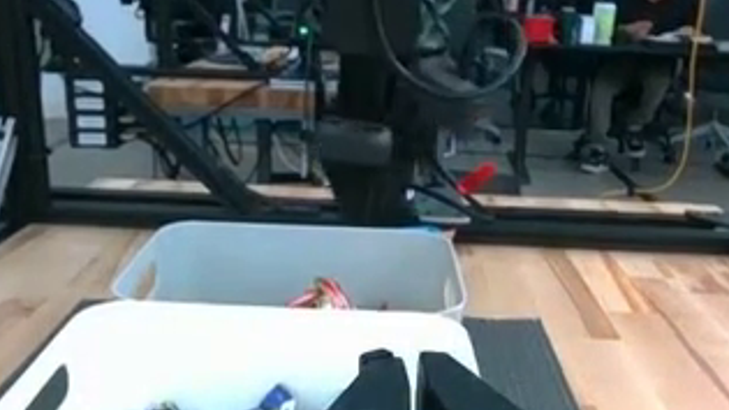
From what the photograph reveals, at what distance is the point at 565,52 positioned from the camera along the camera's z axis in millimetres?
4042

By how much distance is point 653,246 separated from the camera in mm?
748

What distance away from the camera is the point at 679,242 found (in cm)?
74.9

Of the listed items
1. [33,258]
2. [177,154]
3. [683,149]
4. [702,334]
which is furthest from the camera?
[683,149]

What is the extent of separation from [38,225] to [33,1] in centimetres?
21.5

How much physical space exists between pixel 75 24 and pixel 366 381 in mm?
704

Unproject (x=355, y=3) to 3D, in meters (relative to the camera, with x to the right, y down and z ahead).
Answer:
(-0.006, -0.125, 0.486)

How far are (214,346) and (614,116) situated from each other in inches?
168.14

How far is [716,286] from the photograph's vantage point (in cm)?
66.1

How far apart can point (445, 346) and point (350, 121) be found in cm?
20.4

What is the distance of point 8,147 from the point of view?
720 millimetres

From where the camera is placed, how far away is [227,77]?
1782 millimetres

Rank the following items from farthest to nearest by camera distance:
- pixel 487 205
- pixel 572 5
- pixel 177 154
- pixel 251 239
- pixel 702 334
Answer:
pixel 572 5
pixel 487 205
pixel 177 154
pixel 702 334
pixel 251 239

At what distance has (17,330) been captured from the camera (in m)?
0.530

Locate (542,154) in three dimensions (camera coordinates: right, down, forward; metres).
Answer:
(1.057, -0.293, 4.523)

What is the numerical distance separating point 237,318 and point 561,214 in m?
0.510

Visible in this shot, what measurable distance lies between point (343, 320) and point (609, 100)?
13.871 ft

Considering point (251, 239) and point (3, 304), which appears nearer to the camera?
point (251, 239)

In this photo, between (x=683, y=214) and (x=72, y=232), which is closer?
(x=72, y=232)

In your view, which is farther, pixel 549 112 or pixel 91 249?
pixel 549 112

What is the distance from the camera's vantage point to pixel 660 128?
4393 mm

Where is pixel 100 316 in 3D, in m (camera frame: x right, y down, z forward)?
(-0.132, 0.056, 0.372)

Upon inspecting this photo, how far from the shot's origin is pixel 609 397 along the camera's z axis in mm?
471
